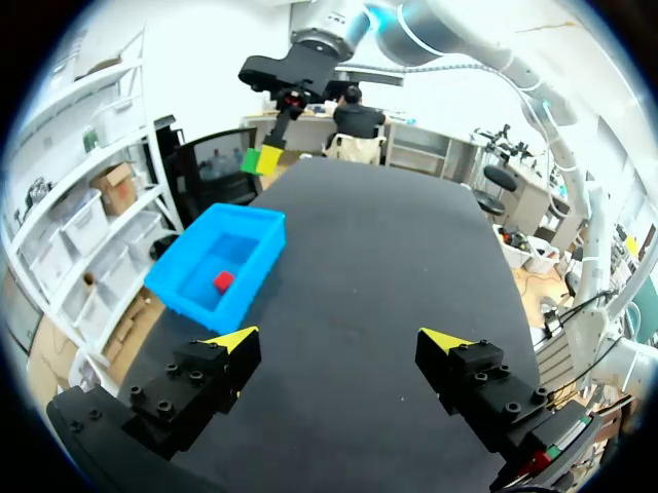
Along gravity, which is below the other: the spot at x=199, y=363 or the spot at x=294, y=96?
spot at x=199, y=363
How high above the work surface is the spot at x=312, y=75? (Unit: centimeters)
30.3
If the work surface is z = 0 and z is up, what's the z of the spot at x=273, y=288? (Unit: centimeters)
0.0
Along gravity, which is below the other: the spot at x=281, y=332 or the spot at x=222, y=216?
spot at x=281, y=332
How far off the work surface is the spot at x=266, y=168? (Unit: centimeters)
19.8
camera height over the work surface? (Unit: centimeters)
28.1
